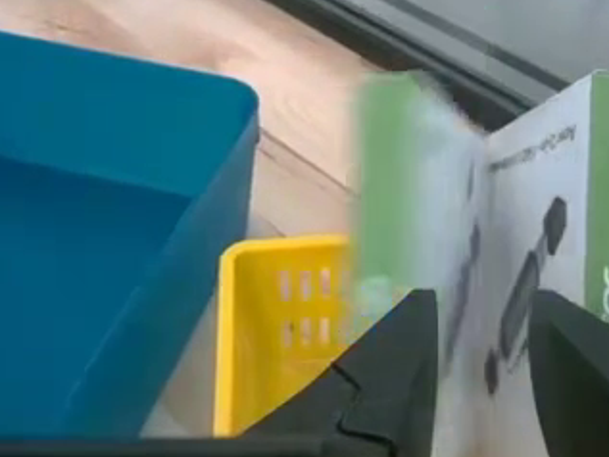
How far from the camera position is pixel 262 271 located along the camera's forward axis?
22.0cm

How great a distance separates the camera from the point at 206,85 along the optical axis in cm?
27.2

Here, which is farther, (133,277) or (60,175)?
(60,175)

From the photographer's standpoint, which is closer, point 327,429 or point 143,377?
point 327,429

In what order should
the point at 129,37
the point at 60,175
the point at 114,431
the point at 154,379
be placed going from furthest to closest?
the point at 129,37 → the point at 60,175 → the point at 154,379 → the point at 114,431

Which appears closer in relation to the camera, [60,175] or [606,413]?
[606,413]

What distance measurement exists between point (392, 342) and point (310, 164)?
25.8 centimetres

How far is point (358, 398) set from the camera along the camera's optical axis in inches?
2.68

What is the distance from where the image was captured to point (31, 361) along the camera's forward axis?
10.13 inches

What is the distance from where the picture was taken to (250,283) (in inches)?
8.63

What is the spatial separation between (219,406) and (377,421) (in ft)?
0.408

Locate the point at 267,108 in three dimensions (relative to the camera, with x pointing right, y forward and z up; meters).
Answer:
(-0.019, 0.369, 0.069)

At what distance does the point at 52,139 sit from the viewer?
12.60 inches

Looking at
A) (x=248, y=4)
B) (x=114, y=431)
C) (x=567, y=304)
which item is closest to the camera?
(x=567, y=304)

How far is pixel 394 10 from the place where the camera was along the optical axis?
218.2 cm

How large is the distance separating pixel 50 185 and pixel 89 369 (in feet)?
0.569

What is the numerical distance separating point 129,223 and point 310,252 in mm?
119

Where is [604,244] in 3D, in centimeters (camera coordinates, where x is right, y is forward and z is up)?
(5.3, 10.4, -0.3)

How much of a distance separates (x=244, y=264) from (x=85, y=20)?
288 mm

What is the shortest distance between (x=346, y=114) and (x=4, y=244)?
182mm

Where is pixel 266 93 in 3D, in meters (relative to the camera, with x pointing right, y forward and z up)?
(-0.021, 0.380, 0.081)

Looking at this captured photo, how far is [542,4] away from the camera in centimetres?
222.0

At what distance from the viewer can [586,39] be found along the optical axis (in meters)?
2.040
